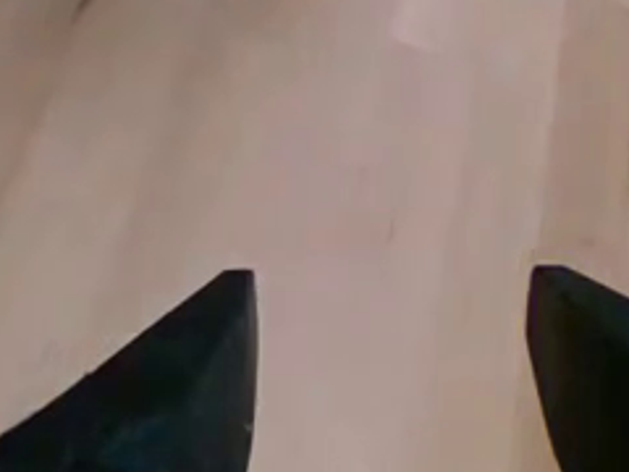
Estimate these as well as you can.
Is the point at 203,365 nearer the camera than the point at 137,40, or is it the reverse? -> point at 203,365
Which is nearer in depth, the point at 596,347 or the point at 134,85? -> point at 596,347
Next: the point at 35,187 or the point at 551,308, which is closer to the camera? -> point at 551,308
The point at 6,177 is how far from the camera (inches)? Number only. -> 13.7
what is distance between the point at 203,365 and the point at 35,187
(in inches) Number only. -> 11.6
